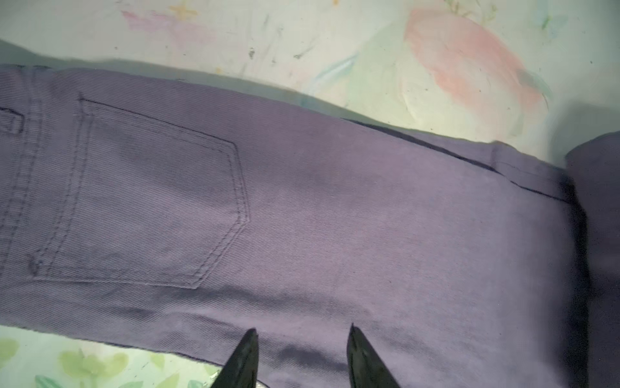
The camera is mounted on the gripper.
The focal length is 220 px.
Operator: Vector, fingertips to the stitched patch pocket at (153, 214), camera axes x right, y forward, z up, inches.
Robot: (-5.0, 3.4, 1.7)
